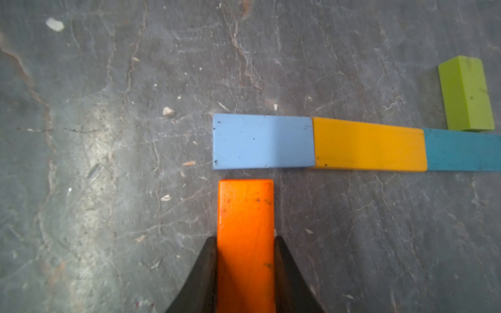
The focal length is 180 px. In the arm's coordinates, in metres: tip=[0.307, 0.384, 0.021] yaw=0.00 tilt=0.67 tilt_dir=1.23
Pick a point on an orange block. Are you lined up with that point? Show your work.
Orange block: pixel (245, 211)
Going straight down, the gripper lands at: (247, 251)
Offset right in the image: about -0.004 m
Offset up in the image: about 0.022 m
Image right, in the arm's axes = (cos(yaw), sin(yaw)) = (cos(0.00), sin(0.00)) = (1.000, 0.000)
Image up, in the arm's axes = (-sin(yaw), cos(yaw)) = (0.000, 1.000)
Move = offset right * image right + offset up * image up = -0.004 * (1.000, 0.000) + 0.022 * (0.000, 1.000) = (-0.004, 0.022) m
Target = tip + move = (0.307, 0.384) + (-0.004, 0.022) = (0.303, 0.406) m
Distance to move = sqrt((-0.004)^2 + 0.022^2) = 0.022 m
Lined up (within 0.02 m)? 0.022 >= 0.02, so no
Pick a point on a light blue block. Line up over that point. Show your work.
Light blue block: pixel (262, 141)
Going straight down, the gripper lands at: (247, 251)
Offset right in the image: about 0.006 m
Offset up in the image: about 0.056 m
Image right, in the arm's axes = (cos(yaw), sin(yaw)) = (cos(0.00), sin(0.00)) = (1.000, 0.000)
Image up, in the arm's axes = (-sin(yaw), cos(yaw)) = (0.000, 1.000)
Move = offset right * image right + offset up * image up = 0.006 * (1.000, 0.000) + 0.056 * (0.000, 1.000) = (0.006, 0.056) m
Target = tip + move = (0.307, 0.384) + (0.006, 0.056) = (0.313, 0.440) m
Distance to move = sqrt(0.006^2 + 0.056^2) = 0.056 m
Lined up before moving (within 0.02 m)? 0.056 >= 0.02, so no
